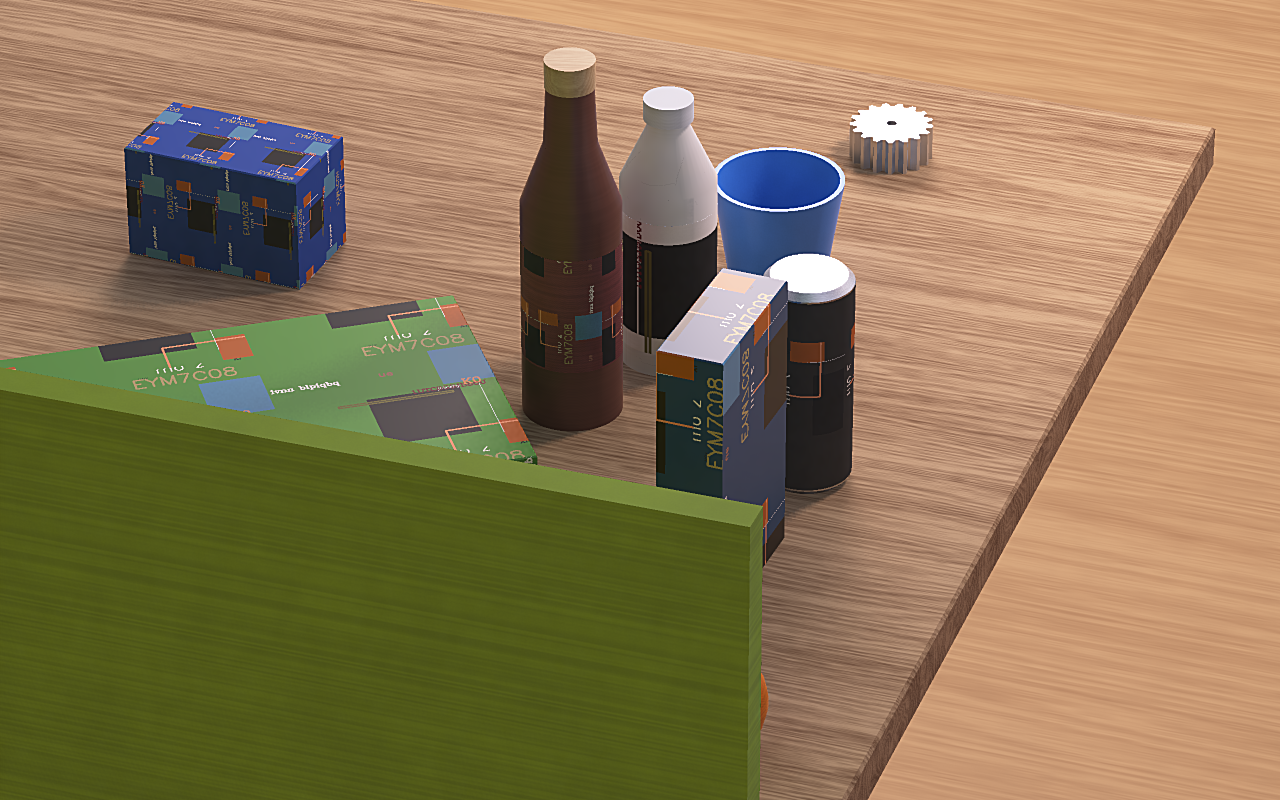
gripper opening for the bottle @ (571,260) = 0.06 meters
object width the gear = 0.05 meters
